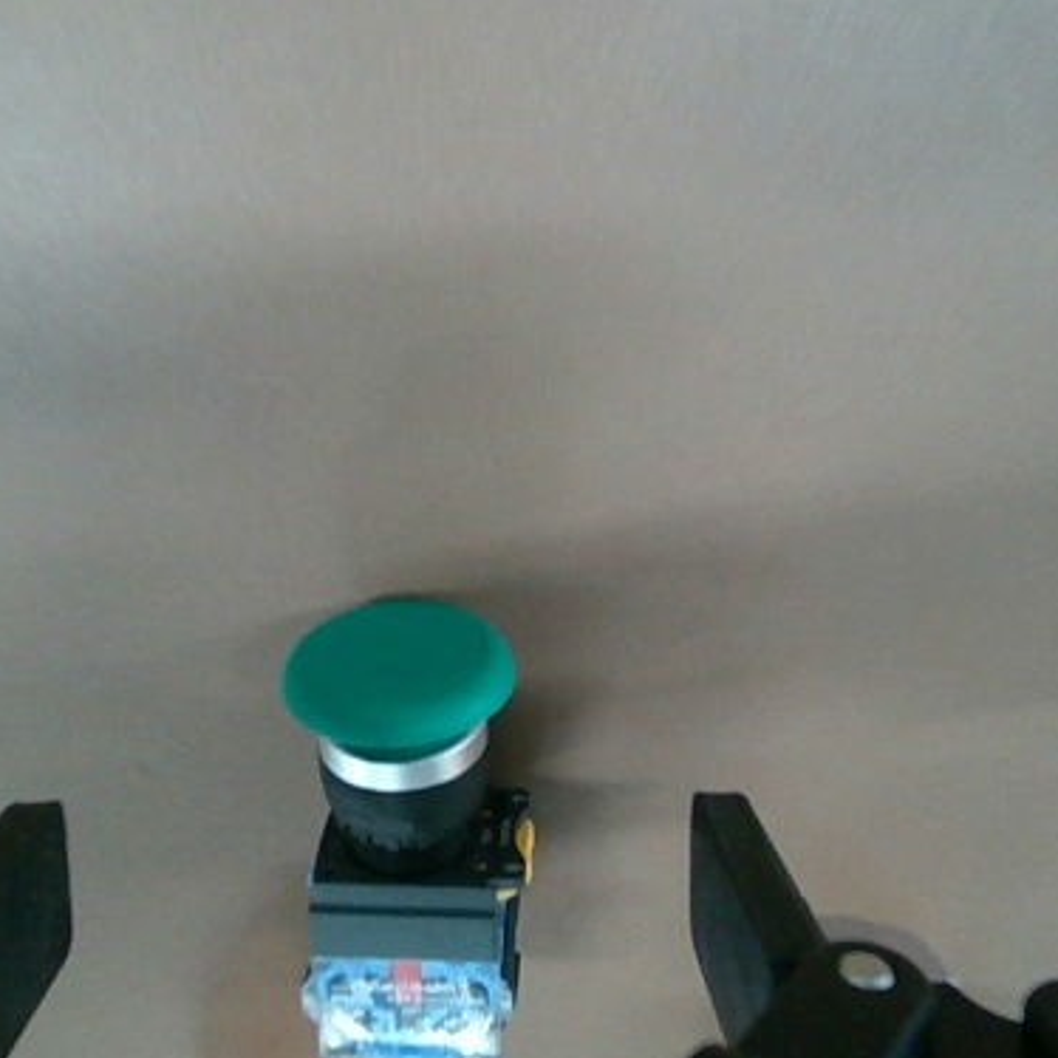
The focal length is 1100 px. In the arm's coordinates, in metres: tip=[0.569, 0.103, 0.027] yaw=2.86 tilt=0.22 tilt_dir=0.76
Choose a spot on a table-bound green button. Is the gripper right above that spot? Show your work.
Table-bound green button: pixel (400, 686)
Spot straight below the gripper: (394, 787)
Offset right in the image ~ 0.000 m
Offset up in the image ~ 0.015 m
Image right, in the arm's axes = (cos(yaw), sin(yaw)) = (cos(2.86), sin(2.86)) = (-0.961, 0.278)
Image up, in the arm's axes = (-sin(yaw), cos(yaw)) = (-0.278, -0.961)
Move = offset right * image right + offset up * image up = 0.000 * (-0.961, 0.278) + 0.015 * (-0.278, -0.961) = (-0.004, -0.014) m
Goal = tip + move = (0.569, 0.103) + (-0.004, -0.014) = (0.565, 0.089) m
Length of the move = sqrt((-0.004)**2 + (-0.014)**2) = 0.015 m
Lined up (within 0.02 m)? 0.015 < 0.02, so yes
